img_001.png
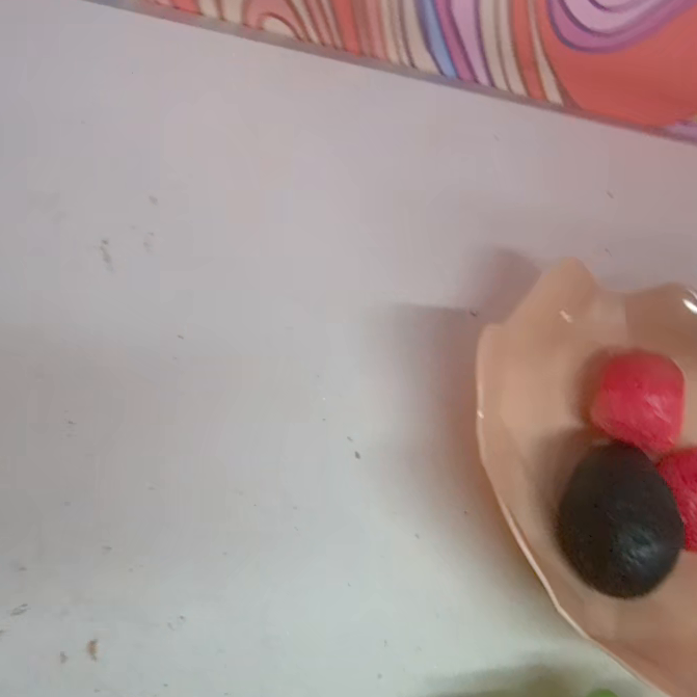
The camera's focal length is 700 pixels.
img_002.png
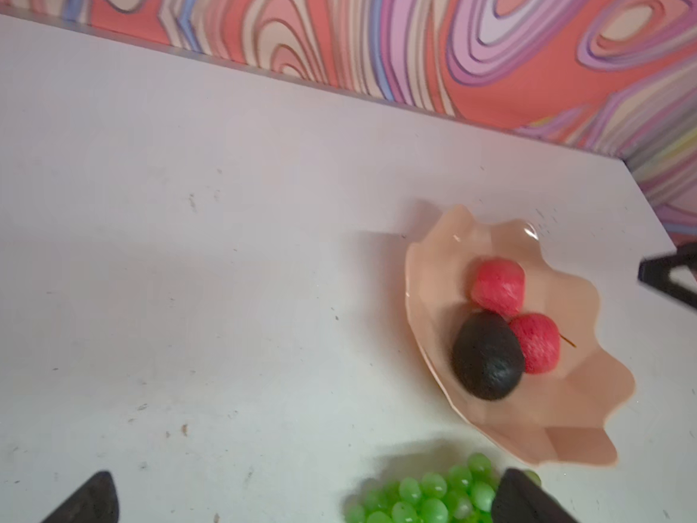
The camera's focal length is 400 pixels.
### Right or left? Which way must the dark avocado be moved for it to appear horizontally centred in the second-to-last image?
left

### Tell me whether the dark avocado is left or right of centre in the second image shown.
right

